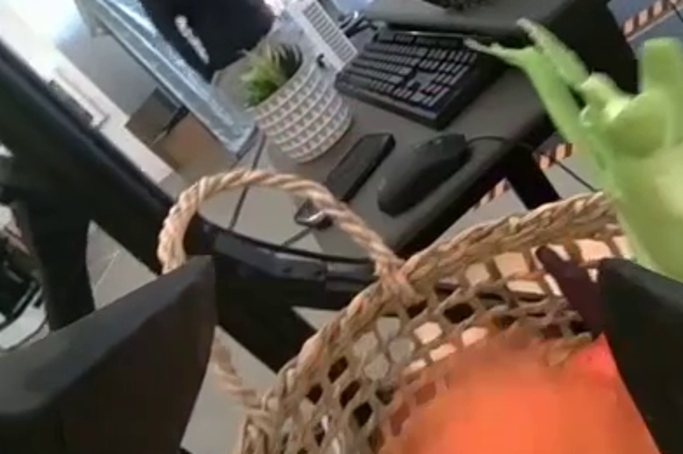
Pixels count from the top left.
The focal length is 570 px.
What's the left-right separation from the fingertips to the orange at pixel (507, 423)? Answer in metres.
=> Maybe 0.078m to the right.
Is the leek stalks at pixel (680, 163) located at the right of the gripper, in this picture? (Y/N)
=> Y
How far to go forward till I'm level with the leek stalks at pixel (680, 163)? Answer in metres.
=> I'd say 0.036m.
Operator here: in the gripper camera, should I jog up or down to aim at the orange at pixel (507, 423)?
=> That's a move down.
